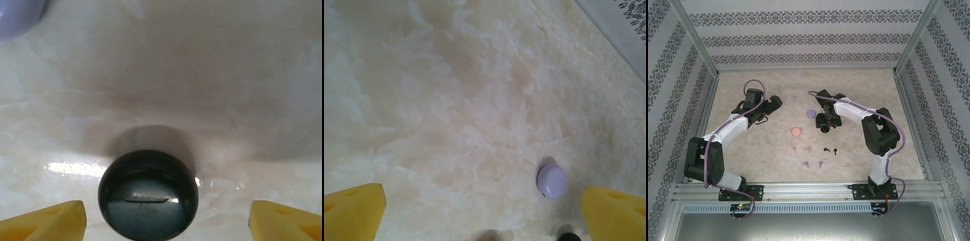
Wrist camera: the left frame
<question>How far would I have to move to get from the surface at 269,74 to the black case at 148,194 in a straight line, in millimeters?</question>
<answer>77</answer>
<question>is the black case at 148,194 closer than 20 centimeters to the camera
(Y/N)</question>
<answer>Y.</answer>
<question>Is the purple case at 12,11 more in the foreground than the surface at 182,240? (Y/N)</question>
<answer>Y.</answer>
